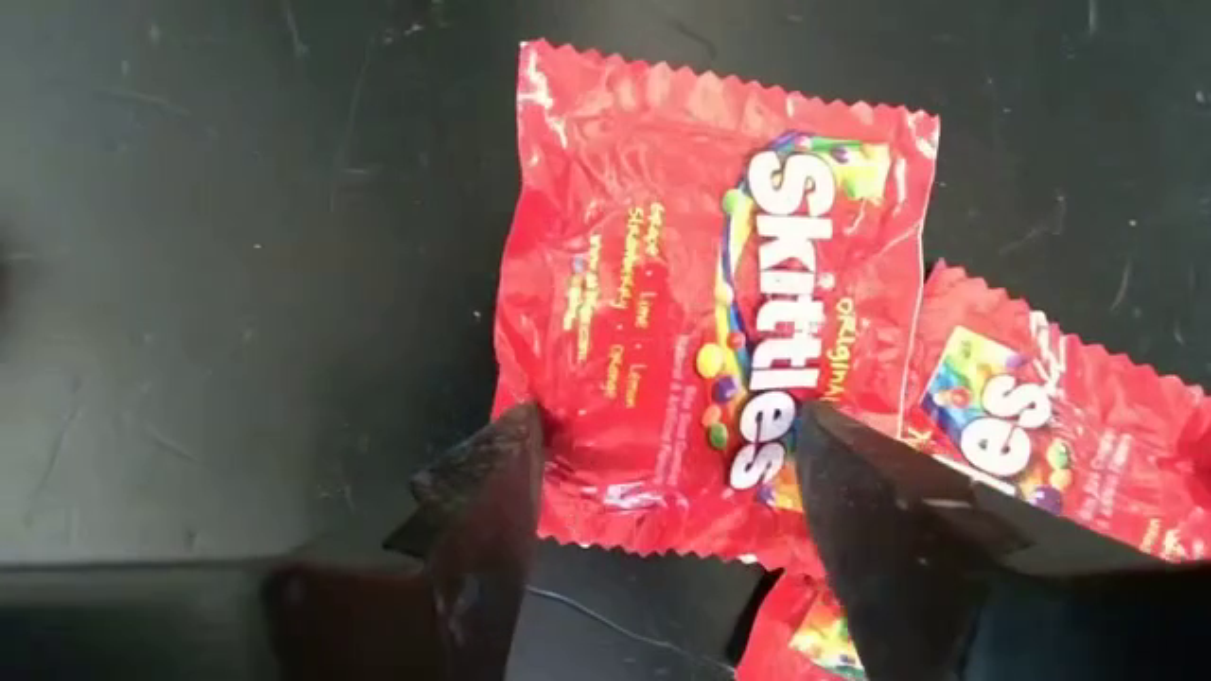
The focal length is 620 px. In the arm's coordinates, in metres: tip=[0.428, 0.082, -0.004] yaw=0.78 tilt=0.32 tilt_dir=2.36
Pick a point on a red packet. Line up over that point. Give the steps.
Red packet: at (710, 301)
Going straight down, the gripper lands at: (661, 441)
Gap right in the image ≈ 0.007 m
Gap up in the image ≈ 0.024 m
Image right, in the arm's axes = (cos(yaw), sin(yaw)) = (cos(0.78), sin(0.78)) = (0.711, 0.703)
Image up, in the arm's axes = (-sin(yaw), cos(yaw)) = (-0.703, 0.711)
Move = gap right · image right + gap up · image up = 0.007 · (0.711, 0.703) + 0.024 · (-0.703, 0.711) = (-0.012, 0.022) m
Target = tip + move = (0.428, 0.082) + (-0.012, 0.022) = (0.416, 0.104) m
Distance to move = √((-0.012)² + 0.022²) = 0.025 m
Lined up before the move (within 0.02 m)? 0.025 ≥ 0.02, so no
